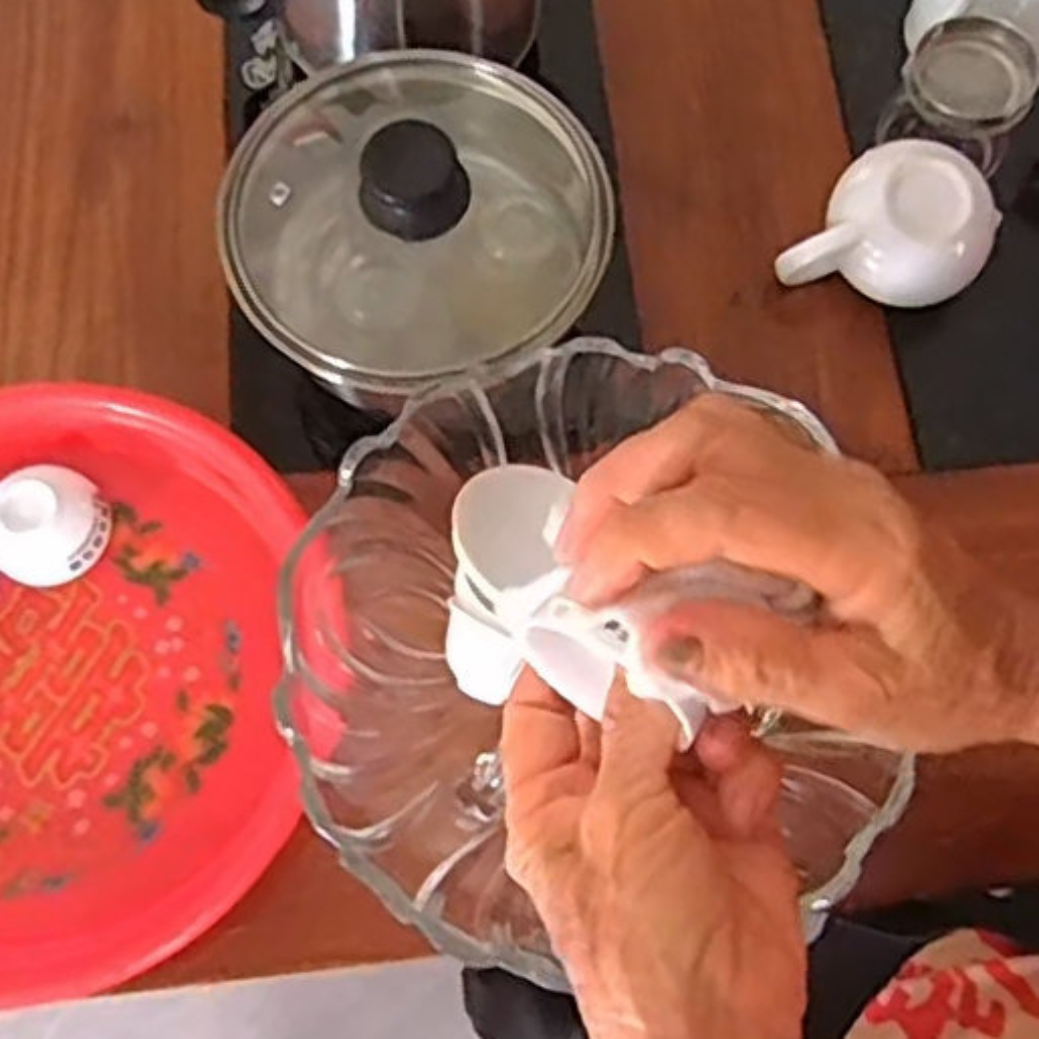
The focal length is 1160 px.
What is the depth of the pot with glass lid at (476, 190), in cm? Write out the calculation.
Edge pixels: (217, 225), (617, 225)
Physical size ≈ 17.6 cm
Size in pixels = 617 - 217 = 400 px
Distance = focal length · physical size / size in pixels = 1160 · 17.6 / 400 = 51.0 cm
